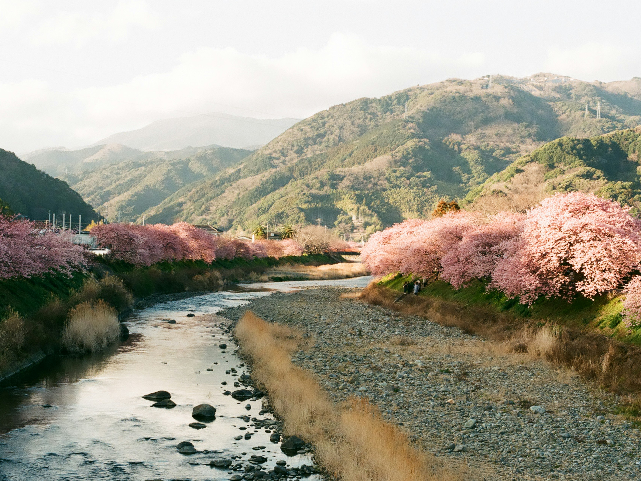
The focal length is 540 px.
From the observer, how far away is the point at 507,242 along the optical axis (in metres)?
34.7

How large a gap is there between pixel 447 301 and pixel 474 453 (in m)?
30.7

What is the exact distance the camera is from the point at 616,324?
79.7 ft

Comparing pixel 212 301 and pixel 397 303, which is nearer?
pixel 397 303

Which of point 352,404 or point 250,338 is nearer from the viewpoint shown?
point 352,404

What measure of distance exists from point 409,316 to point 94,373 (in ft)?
83.3

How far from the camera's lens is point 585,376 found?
67.8 feet

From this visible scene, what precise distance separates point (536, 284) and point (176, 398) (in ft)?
65.3

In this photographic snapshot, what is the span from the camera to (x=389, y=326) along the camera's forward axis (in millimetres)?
37598

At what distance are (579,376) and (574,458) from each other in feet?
26.1

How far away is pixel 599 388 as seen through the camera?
19.2m

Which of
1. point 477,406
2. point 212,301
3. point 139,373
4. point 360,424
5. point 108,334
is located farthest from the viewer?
point 212,301

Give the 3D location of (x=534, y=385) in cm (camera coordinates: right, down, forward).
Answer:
(792, 538, 2031)

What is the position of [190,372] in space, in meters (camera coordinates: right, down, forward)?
(-6.12, 6.20, 25.23)

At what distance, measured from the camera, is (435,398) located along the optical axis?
19.4 m

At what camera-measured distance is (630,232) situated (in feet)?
88.3

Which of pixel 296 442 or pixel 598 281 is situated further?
pixel 598 281

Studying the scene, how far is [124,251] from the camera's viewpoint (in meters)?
64.8

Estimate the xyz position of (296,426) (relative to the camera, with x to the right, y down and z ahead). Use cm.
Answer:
(-76, 580, 1686)

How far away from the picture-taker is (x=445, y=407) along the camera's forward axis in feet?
59.9

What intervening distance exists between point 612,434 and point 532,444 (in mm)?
2320

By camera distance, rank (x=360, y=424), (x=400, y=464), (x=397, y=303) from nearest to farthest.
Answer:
(x=400, y=464) → (x=360, y=424) → (x=397, y=303)

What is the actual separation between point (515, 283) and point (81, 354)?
24.3 meters
